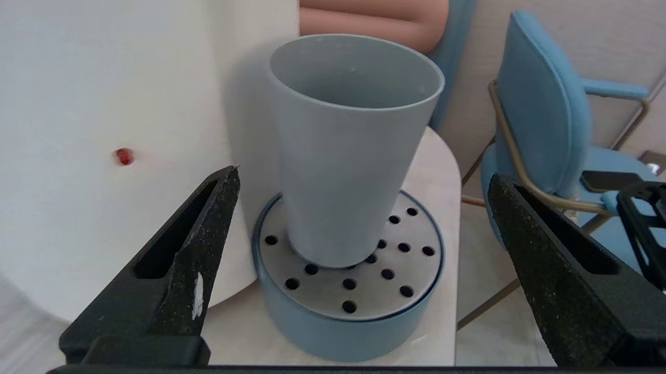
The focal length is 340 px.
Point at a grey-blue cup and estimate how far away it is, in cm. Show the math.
Location: (357, 86)
Opposite edges: (288, 234), (371, 37)
Span in pixels = sqrt((371 - 288)^2 + (234 - 37)^2) = 214 px
True span: about 12.0 cm
Distance from the camera = focal length * true span / span in pixels = 340 * 12.0 / 214 = 19.1 cm
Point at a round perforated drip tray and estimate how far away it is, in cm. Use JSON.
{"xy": [359, 292], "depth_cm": 19.5}
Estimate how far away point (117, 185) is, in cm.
14.3
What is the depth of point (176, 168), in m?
0.150
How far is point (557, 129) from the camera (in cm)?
52.3
